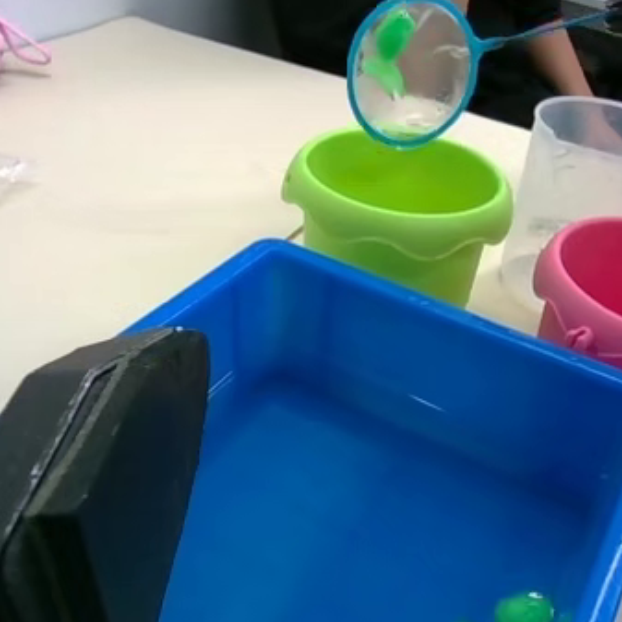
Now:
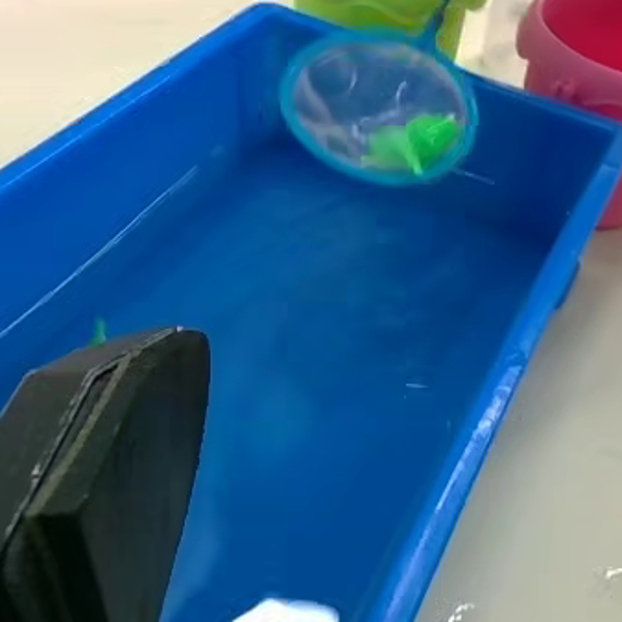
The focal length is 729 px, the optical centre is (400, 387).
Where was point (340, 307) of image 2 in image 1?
[331, 593]
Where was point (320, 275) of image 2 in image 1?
[310, 549]
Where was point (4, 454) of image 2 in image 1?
on the gripper
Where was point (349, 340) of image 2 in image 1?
out of view
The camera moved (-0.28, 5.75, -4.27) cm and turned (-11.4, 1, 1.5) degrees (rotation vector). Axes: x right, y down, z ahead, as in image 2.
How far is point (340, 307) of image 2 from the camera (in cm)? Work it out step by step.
Match in image 1: (331, 593)
Lens distortion: small
With the camera's turn undone = (331, 593) rotated by (11.4, -1, -1.5) degrees = (324, 445)
Parallax in y = 445 - 307 = 138 px
Pixels from centre = 445 - 387 = 58 px
Depth = (focal length · move down - pixels from centre · move ahead) / parallax = (729 · 5.75 - 58 · (-4.27)) / 138 = (4191.75 - (-247.66)) / 138 = 4439.41 / 138 = 32.2 cm
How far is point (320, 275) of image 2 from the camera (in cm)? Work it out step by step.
Match in image 1: (310, 549)
Lens distortion: small
With the camera's turn undone = (310, 549) rotated by (11.4, -1, -1.5) degrees = (302, 404)
Parallax in y = 404 - 275 = 129 px
Pixels from centre = 404 - 387 = 17 px
Depth = (focal length · move down - pixels from centre · move ahead) / parallax = (729 · 5.75 - 17 · (-4.27)) / 129 = (4191.75 - (-72.59)) / 129 = 4264.34 / 129 = 33.1 cm
